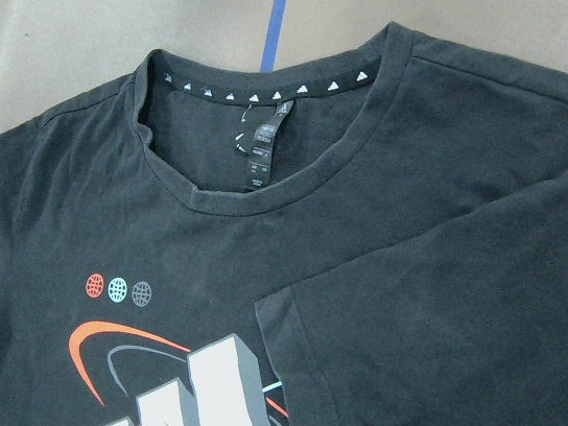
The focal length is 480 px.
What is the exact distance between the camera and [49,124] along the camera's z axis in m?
0.410

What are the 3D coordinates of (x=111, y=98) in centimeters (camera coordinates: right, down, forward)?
(-13.9, -9.2, 38.7)

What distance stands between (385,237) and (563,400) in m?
0.113

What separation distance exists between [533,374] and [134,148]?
0.297m

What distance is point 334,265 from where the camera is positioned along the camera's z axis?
28.2 centimetres

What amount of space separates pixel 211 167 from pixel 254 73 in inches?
2.78

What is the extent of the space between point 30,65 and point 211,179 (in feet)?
0.825

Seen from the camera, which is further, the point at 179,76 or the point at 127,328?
the point at 179,76

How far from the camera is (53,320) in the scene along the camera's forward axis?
0.370 metres

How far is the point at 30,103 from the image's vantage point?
0.440 metres

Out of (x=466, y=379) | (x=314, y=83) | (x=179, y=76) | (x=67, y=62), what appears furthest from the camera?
(x=67, y=62)

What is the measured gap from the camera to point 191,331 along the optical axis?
31.6cm

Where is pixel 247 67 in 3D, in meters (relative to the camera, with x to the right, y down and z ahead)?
(-0.025, -0.103, 0.341)

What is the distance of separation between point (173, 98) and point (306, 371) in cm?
22.0

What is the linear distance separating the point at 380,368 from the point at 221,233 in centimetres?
13.1

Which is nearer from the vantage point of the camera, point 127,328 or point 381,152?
point 381,152

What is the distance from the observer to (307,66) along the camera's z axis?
0.313m

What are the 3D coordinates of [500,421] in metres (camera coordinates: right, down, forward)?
(0.102, 0.098, 0.228)

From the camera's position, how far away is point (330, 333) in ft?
0.893

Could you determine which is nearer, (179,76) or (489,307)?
(489,307)

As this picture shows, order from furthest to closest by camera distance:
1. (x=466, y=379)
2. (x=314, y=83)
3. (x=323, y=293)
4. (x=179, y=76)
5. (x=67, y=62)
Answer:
1. (x=67, y=62)
2. (x=179, y=76)
3. (x=314, y=83)
4. (x=323, y=293)
5. (x=466, y=379)

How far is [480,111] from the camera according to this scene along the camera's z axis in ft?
0.863

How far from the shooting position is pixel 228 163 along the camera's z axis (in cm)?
32.7
